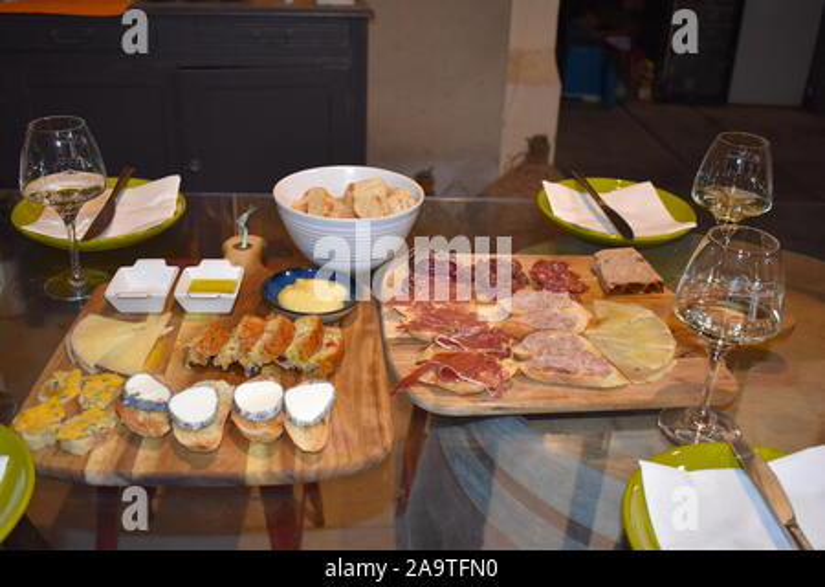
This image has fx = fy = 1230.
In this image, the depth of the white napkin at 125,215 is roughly 1.55 m.
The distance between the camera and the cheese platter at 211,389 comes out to 1.19 m.
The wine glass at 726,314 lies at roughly 1.22 m from the camera.
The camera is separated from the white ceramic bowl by 1.40 m.
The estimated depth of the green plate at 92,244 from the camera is 1.47 m.
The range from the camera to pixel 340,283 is 1.40 m.
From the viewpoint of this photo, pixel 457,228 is 1.62 m away.
